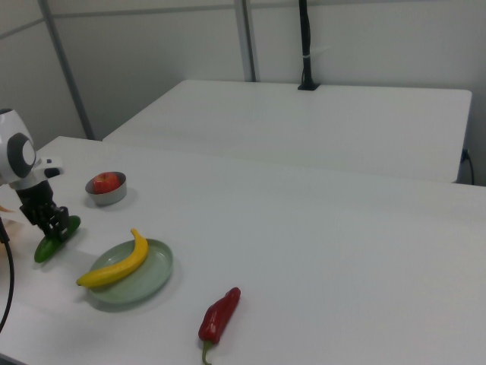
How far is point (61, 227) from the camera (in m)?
1.138
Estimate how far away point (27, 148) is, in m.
0.982
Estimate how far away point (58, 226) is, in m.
1.147
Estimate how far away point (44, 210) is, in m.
1.125
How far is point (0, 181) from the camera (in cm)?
94.8
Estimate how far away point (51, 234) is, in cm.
120.4
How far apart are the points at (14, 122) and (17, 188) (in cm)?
15.9
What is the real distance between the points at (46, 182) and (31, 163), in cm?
13.0
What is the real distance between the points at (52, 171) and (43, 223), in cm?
17.9
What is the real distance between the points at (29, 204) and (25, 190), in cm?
3.6
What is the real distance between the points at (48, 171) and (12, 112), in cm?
15.4
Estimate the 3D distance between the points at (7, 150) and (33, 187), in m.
0.180
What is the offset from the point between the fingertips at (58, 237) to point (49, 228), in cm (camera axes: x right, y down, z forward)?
-2.3, -2.3, 0.3
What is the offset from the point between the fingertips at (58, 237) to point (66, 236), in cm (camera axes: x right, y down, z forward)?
2.9, -0.6, -1.9
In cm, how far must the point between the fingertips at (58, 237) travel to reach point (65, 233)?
4.2
